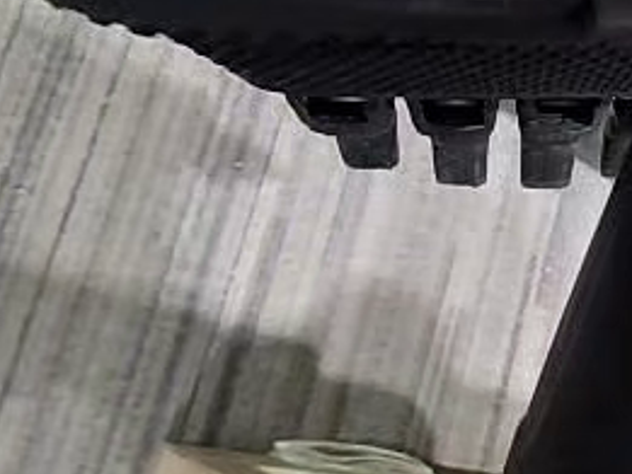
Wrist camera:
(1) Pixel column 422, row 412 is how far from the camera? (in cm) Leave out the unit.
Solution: 64.1
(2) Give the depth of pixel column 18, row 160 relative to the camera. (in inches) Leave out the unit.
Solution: 20.0
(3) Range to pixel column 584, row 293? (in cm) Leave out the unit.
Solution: 7.4
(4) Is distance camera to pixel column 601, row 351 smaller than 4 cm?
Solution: no
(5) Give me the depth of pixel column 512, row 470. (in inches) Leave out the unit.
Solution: 3.4
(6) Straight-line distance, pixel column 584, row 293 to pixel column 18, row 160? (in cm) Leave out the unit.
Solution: 48.0
